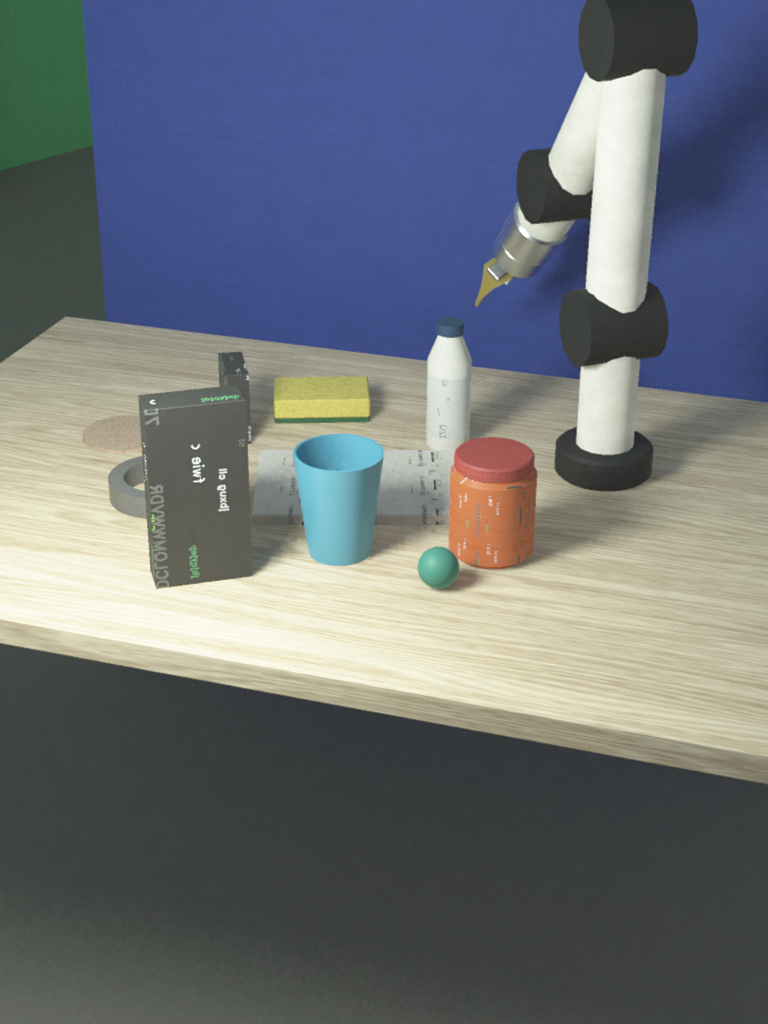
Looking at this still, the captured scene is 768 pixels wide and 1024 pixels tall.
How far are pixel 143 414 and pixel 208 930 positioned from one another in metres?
0.811

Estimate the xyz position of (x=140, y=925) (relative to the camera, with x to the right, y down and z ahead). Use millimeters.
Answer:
(-301, 511, 2044)

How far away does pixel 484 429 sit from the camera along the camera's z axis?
1.902 metres

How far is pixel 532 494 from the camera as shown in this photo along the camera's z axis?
5.206 feet

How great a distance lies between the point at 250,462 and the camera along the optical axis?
1.821 metres

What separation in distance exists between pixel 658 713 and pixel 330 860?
2.864 ft

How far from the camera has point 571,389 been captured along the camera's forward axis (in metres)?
2.009

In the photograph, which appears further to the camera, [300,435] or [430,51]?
[430,51]

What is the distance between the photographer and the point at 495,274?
6.361ft

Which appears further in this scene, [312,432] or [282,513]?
[312,432]

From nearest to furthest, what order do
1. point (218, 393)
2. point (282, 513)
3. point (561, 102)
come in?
1. point (218, 393)
2. point (282, 513)
3. point (561, 102)

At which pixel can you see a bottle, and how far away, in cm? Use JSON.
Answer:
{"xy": [448, 387], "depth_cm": 181.4}

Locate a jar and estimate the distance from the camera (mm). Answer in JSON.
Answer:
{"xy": [492, 503], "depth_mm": 1568}

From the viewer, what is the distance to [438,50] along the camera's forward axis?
2053 mm

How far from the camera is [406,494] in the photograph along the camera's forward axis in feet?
5.665

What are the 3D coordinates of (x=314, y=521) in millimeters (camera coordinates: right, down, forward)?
(-67, 9, 1592)

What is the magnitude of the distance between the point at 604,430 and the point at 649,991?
684mm

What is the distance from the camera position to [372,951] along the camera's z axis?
6.575 ft

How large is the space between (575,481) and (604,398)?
96mm
